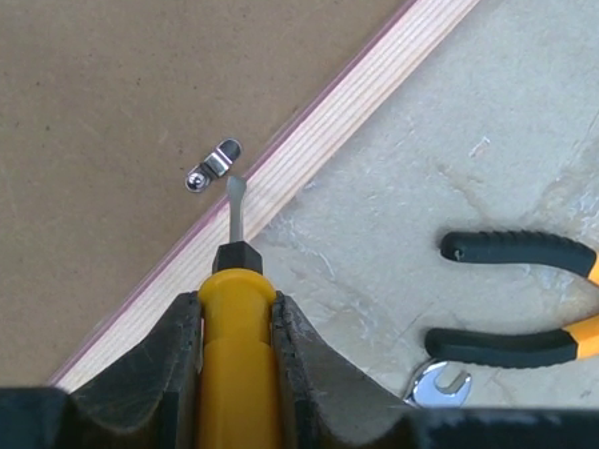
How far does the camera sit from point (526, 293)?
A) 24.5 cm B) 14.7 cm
A
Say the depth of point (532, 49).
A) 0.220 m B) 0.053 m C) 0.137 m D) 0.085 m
A
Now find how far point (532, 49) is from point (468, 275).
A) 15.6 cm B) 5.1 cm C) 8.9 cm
C
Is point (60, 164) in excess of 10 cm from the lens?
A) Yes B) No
A
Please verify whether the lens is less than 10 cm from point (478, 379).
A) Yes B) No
B
